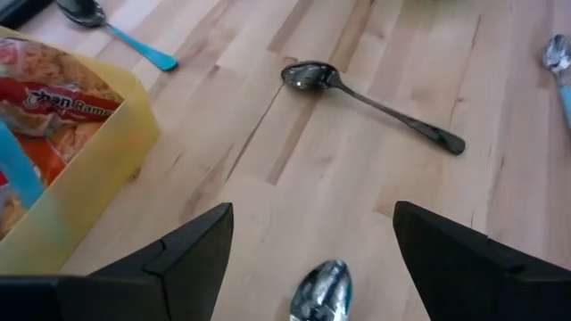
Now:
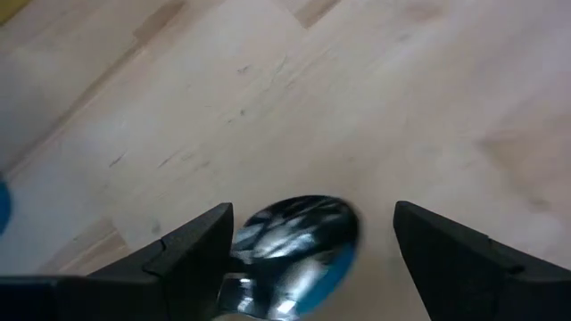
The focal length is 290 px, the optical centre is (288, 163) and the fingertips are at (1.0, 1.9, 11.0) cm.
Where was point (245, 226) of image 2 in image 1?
[302, 285]
